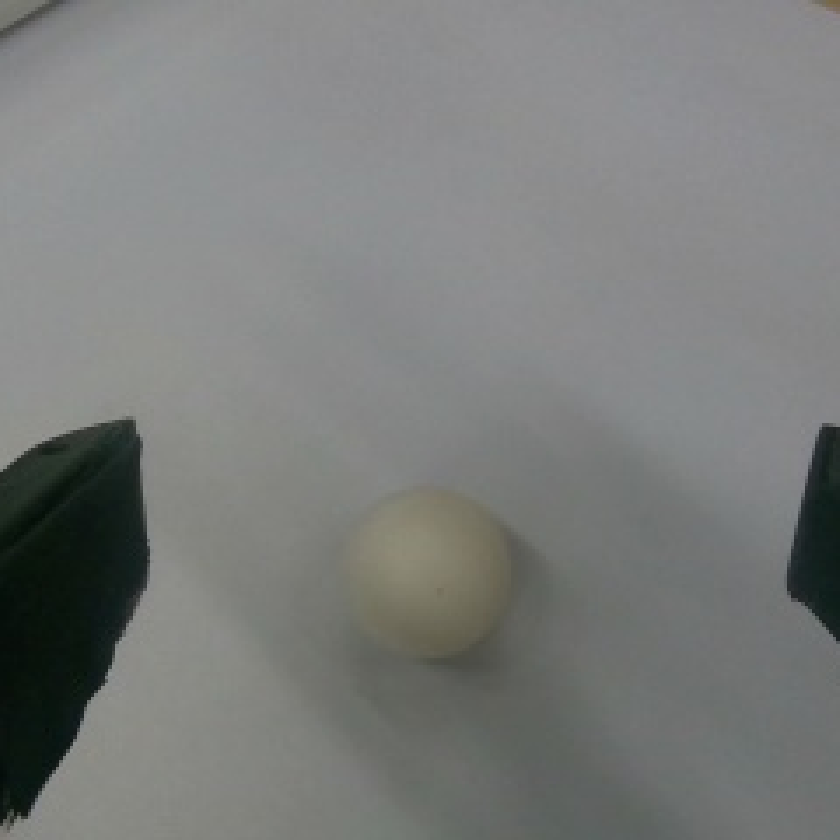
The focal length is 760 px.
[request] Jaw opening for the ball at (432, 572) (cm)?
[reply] Best guess: 3.8 cm.
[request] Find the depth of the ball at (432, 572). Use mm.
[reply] Estimated at 167 mm.
